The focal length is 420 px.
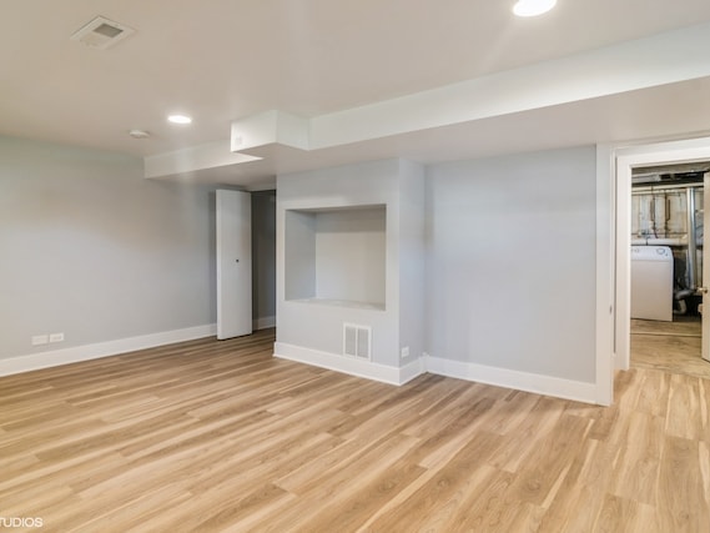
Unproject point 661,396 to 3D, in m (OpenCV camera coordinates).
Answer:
(2.76, 1.17, 3.94)

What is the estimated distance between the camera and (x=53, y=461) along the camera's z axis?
2598 mm

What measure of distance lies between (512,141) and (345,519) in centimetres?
300

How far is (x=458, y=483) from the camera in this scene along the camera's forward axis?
96.7 inches

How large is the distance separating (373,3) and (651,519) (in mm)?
2861

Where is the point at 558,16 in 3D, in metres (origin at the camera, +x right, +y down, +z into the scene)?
(0.99, -1.22, 2.12)

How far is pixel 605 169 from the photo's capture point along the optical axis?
3.57 metres

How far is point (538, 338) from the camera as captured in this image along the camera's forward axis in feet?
13.0

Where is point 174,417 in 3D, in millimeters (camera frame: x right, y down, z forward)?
(-1432, 1193, 3304)

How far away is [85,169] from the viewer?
16.0ft

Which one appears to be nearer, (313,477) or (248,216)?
(313,477)

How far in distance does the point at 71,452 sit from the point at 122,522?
995 mm

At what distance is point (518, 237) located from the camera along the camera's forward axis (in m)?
4.02

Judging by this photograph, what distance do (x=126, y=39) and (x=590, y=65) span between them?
262 centimetres

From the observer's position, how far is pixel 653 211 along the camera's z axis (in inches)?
345

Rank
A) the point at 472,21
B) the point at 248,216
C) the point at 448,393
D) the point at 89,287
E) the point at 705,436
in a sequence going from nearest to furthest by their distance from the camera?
the point at 472,21 → the point at 705,436 → the point at 448,393 → the point at 89,287 → the point at 248,216

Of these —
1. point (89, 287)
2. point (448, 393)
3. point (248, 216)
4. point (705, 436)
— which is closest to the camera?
point (705, 436)

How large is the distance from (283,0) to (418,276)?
3022 millimetres

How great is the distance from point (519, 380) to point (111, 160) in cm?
522

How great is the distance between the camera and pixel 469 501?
2290mm

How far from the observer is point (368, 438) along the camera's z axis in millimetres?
2998

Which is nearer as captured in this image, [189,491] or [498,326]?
[189,491]

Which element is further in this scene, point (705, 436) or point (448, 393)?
point (448, 393)
